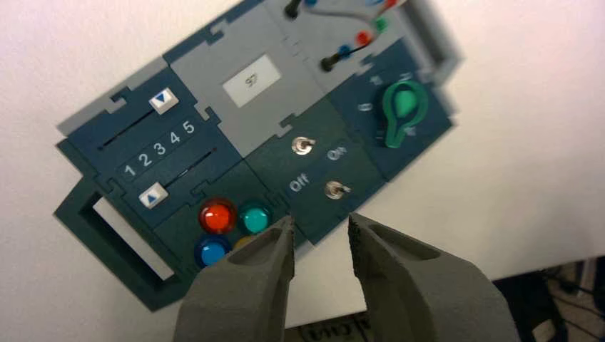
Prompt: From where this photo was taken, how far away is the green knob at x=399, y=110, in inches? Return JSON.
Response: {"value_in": 11.5}

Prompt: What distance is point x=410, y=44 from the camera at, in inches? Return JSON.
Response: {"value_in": 12.1}

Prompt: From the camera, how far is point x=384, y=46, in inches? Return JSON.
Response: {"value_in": 11.7}

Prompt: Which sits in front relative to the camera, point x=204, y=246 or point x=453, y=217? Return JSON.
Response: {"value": "point x=204, y=246"}

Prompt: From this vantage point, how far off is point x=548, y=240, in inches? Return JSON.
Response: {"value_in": 19.4}

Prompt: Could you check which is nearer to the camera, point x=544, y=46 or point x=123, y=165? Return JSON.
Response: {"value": "point x=123, y=165"}

